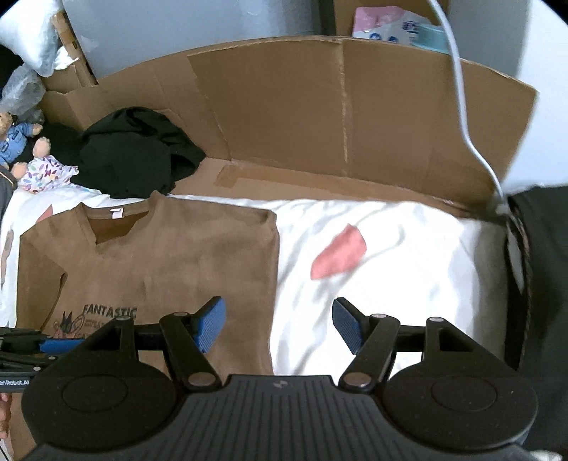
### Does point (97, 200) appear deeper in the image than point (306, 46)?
Yes

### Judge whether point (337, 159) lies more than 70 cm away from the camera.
No

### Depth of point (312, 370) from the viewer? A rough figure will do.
24 cm

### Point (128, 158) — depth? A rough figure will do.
40 cm

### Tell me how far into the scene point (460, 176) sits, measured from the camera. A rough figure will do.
30 cm

